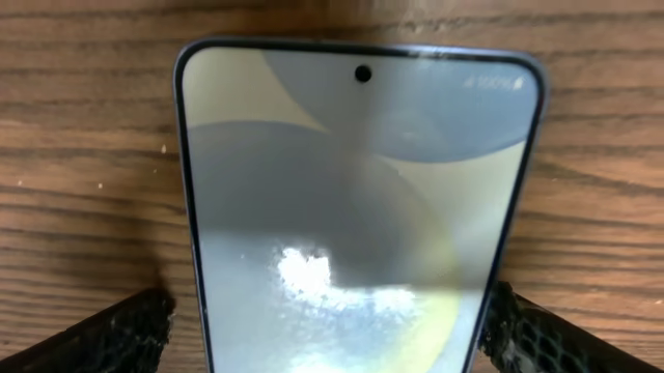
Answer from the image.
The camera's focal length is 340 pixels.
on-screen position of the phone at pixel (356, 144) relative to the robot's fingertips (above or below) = above
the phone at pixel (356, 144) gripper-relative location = 6 mm right, 48 mm up and 2 mm forward
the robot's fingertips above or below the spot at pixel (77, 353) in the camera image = above
